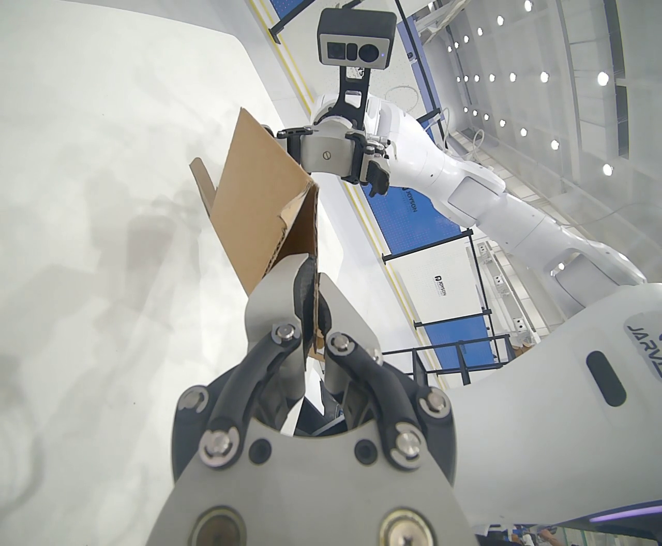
Prompt: How much distance separates the camera from pixel (561, 57)?
(A) 4.76 m (B) 3.25 m
Response: (B)

Prompt: how far is pixel (410, 226) from pixel (561, 57) in real life
(A) 6.31 m (B) 1.29 m (C) 3.71 m (D) 2.19 m
Response: (C)

Prompt: Can you tell how far pixel (108, 236) is from the camera?
(A) 0.48 m (B) 0.22 m (C) 0.15 m (D) 0.33 m
Response: (B)

Prompt: Is it pixel (194, 306) or pixel (396, 255) that's farther from the camera?
(A) pixel (194, 306) (B) pixel (396, 255)
Response: (B)

Prompt: Depth comparison between pixel (410, 226) and pixel (227, 99): which is farther?
(A) pixel (227, 99) (B) pixel (410, 226)
Response: (B)

